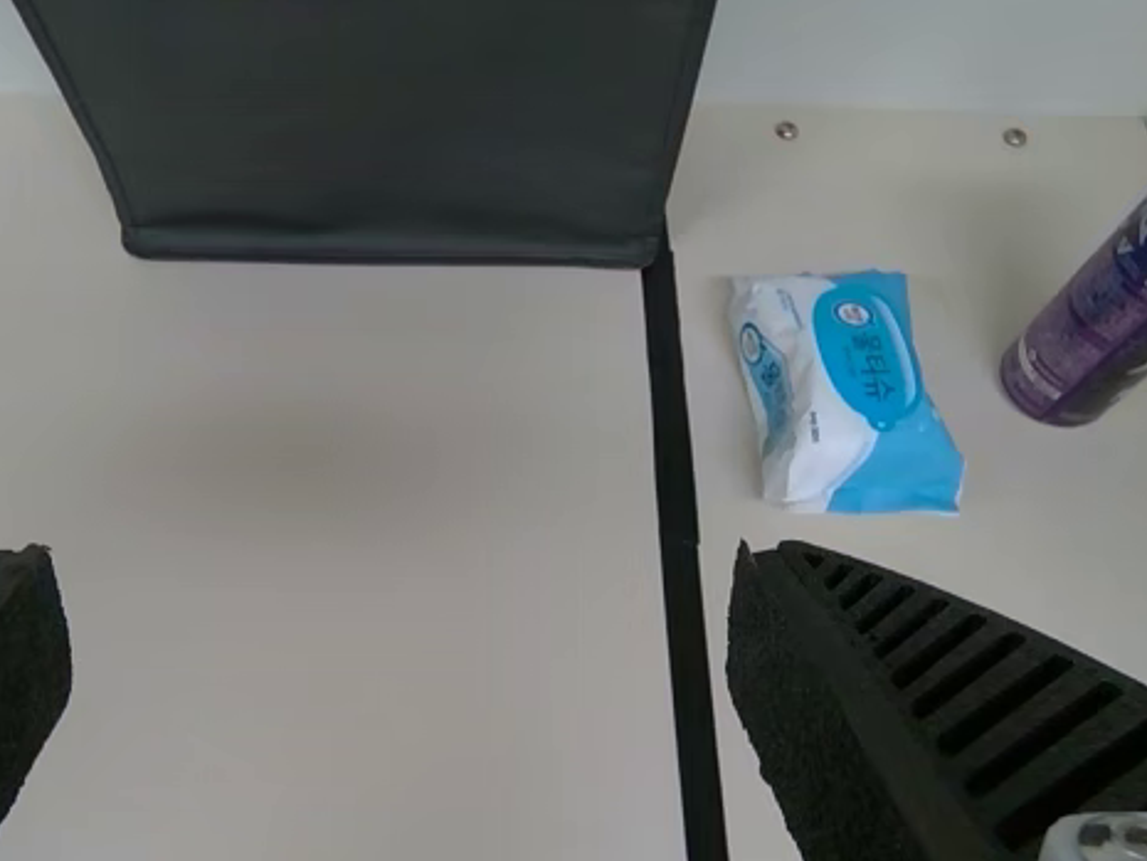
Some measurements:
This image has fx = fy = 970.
Q: What gripper opening do I need for the wipes pack?
(A) 10.9 cm
(B) 7.7 cm
A: B
Q: Depth-wise, which is further back, the black strip at (667, 363) or the wipes pack?
(A) the black strip
(B) the wipes pack
A: A
Q: How long is the wipes pack from one end to the other?
(A) 22.5 cm
(B) 11.9 cm
(C) 80.6 cm
(D) 42.6 cm
A: B
